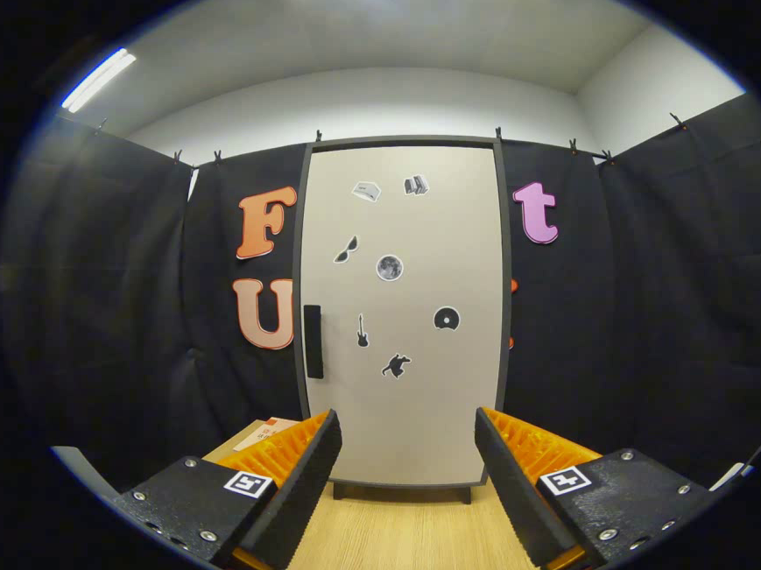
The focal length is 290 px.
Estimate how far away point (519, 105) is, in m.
1.068
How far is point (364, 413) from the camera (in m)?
0.468
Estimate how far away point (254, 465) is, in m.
0.082
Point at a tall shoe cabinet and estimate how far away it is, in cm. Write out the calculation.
Position in the image: (405, 231)
Edge pixels: (297, 313), (509, 318)
Span in the image = √((509 − 297)² + (318 − 313)²) = 212 px
Actual span ≈ 34.6 cm
Depth = focal length × actual span ÷ span in the image = 290 × 34.6 ÷ 212 = 47.3 cm
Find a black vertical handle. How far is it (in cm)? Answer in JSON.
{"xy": [313, 341], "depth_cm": 45.5}
